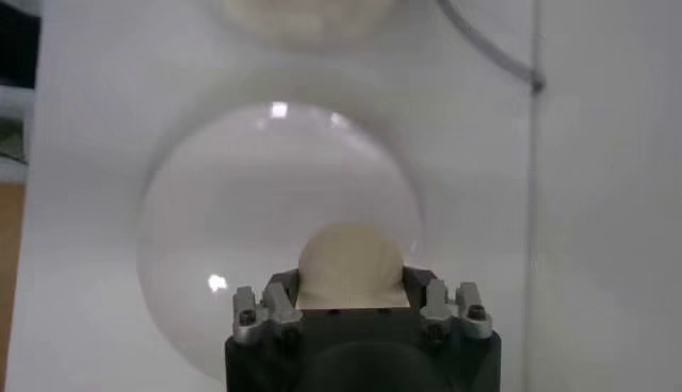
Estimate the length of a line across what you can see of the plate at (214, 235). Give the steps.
Actual size ≈ 31.5 cm
Opposite edges: (145, 296), (381, 143)
Size in the image = √((381 - 145)² + (296 - 143)²) = 281 px
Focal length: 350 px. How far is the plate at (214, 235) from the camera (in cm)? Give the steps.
Depth = focal length · actual size / size in the image = 350 · 31.5 / 281 = 39.2 cm
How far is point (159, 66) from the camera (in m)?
0.399
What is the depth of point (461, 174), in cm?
45.1
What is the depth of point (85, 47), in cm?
38.7
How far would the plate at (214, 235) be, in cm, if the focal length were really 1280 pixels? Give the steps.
Depth = focal length · actual size / size in the image = 1280 · 31.5 / 281 = 143.5 cm
